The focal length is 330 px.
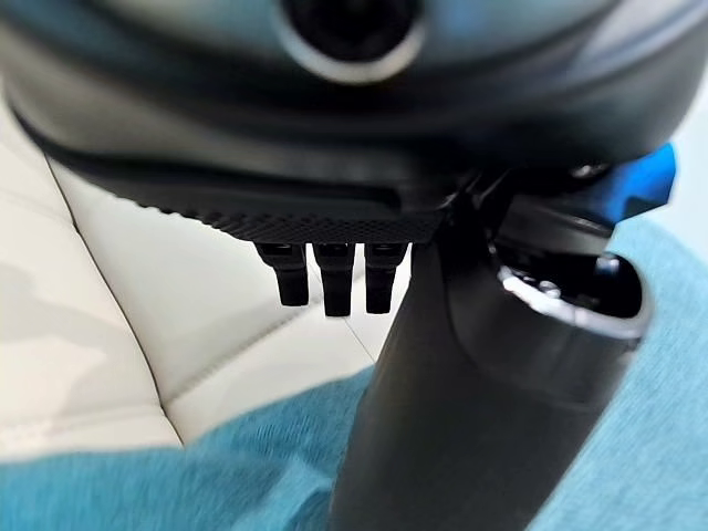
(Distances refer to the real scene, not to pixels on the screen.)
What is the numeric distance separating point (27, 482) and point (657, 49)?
0.715ft

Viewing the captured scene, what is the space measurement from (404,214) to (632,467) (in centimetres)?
17.1

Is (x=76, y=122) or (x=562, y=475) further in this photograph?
(x=562, y=475)

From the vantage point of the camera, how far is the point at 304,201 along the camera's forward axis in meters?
0.068

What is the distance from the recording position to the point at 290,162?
61 millimetres

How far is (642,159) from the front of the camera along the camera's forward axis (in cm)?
6.2

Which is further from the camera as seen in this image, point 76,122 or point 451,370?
point 451,370

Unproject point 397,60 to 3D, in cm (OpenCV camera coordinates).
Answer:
(0.4, -3.0, 4.6)

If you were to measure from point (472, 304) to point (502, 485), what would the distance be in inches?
1.91

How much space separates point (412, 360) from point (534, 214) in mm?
44

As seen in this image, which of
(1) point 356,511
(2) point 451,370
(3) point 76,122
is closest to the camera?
(3) point 76,122

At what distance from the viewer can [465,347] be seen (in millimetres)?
69

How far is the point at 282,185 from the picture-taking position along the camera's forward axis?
0.065 m

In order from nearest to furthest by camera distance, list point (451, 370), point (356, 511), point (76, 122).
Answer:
1. point (76, 122)
2. point (451, 370)
3. point (356, 511)

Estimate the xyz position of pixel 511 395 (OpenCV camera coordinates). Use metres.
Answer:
(0.028, 0.023, 0.066)

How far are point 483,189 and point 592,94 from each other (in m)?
0.023

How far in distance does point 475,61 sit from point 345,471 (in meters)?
0.120

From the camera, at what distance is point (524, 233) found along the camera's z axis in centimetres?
6.5

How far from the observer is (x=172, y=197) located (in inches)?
2.61

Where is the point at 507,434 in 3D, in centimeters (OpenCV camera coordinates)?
(2.9, 3.3, 7.1)

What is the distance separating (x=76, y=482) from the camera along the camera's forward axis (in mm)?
128

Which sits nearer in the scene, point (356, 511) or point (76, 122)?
point (76, 122)

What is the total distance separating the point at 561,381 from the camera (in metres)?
0.061
